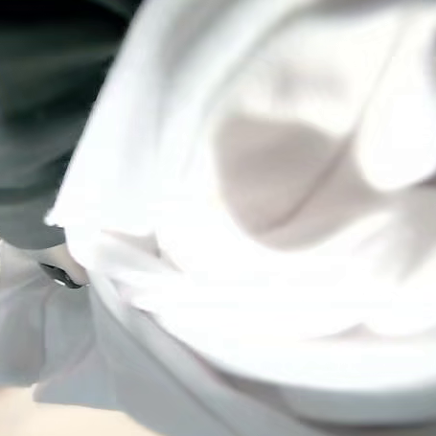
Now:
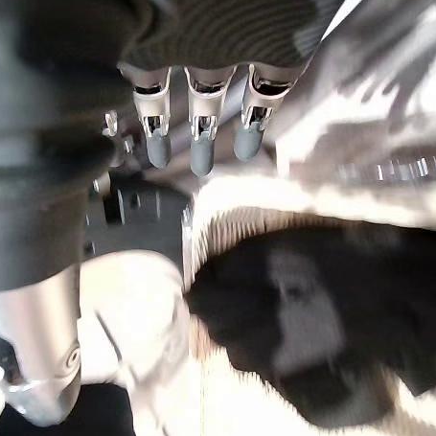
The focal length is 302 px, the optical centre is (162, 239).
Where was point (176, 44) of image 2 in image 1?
moved
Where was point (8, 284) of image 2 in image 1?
moved
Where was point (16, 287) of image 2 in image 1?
moved
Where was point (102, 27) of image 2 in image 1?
on the gripper
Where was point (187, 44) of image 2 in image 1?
moved
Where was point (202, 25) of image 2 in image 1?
moved
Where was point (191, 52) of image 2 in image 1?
moved
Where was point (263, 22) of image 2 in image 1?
moved
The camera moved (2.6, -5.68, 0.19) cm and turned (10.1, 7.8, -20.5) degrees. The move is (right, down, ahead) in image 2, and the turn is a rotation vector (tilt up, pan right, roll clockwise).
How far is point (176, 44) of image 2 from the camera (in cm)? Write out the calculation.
Match in image 1: it moved, so can't triangulate
Estimated depth ≈ 6.7 cm
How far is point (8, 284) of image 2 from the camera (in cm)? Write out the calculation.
Match in image 1: it moved, so can't triangulate
Estimated depth ≈ 6.5 cm
